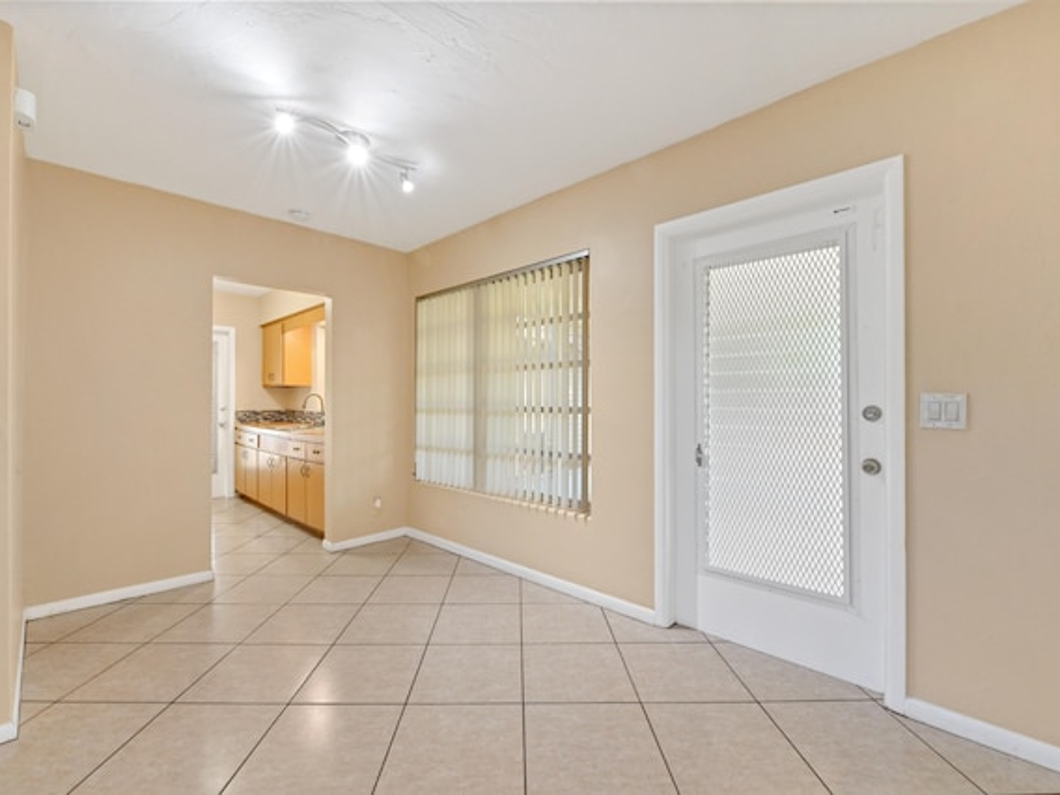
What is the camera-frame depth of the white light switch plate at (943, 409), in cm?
180.1
